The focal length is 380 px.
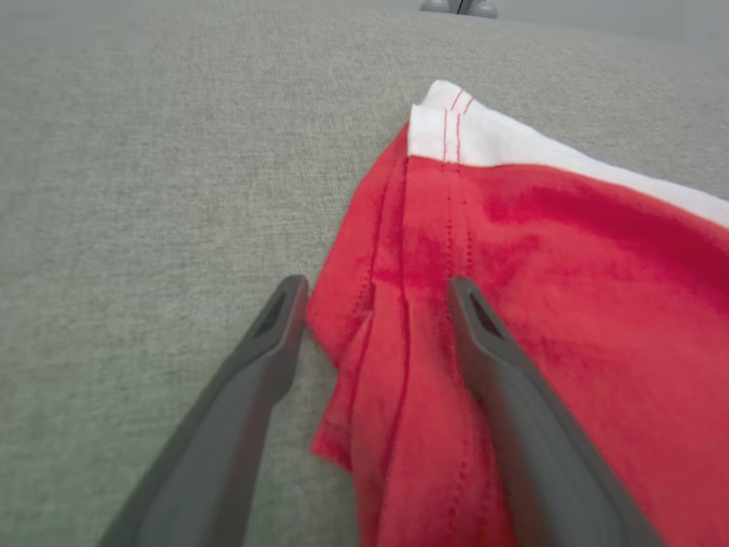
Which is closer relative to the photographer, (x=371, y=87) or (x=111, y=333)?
(x=111, y=333)

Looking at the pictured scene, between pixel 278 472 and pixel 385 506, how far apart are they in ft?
0.083

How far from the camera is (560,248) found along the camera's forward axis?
0.388ft

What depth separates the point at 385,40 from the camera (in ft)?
0.602

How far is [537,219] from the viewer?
0.407ft

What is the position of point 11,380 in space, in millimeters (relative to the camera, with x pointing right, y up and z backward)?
(-83, -25, -91)

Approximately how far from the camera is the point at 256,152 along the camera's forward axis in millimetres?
133

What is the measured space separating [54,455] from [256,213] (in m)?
0.077

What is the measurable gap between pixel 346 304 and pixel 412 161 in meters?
0.057

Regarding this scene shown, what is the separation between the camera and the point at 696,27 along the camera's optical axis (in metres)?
0.506

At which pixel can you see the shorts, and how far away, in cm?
(628, 304), 10.7 cm

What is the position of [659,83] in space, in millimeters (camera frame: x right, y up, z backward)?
(167, 108, -194)

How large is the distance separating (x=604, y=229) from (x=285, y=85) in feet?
0.440

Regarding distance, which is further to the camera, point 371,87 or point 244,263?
point 371,87

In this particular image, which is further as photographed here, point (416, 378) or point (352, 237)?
point (352, 237)

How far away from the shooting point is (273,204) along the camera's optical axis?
123 mm

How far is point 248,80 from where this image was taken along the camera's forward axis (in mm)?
154

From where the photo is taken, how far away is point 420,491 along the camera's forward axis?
0.266 ft
